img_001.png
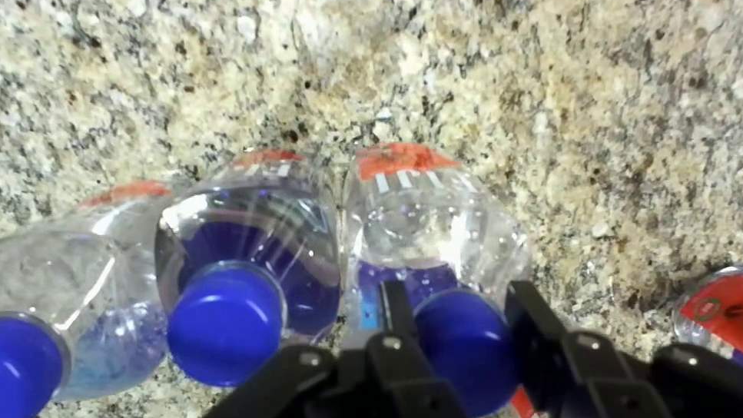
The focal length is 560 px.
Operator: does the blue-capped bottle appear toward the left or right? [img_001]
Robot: Left
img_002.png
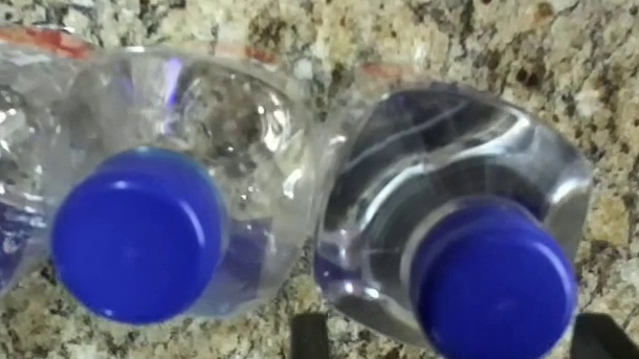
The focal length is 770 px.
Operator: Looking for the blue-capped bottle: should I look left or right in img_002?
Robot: Right
